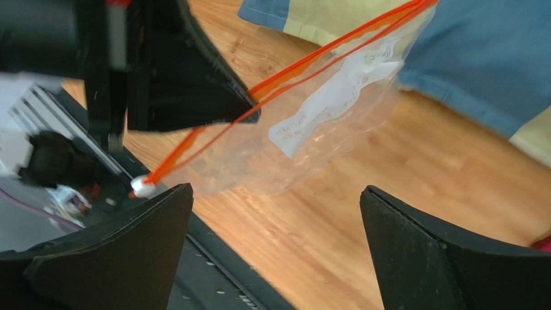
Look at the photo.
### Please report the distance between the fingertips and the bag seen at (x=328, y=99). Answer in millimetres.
The distance from the fingertips to the bag is 87 millimetres.

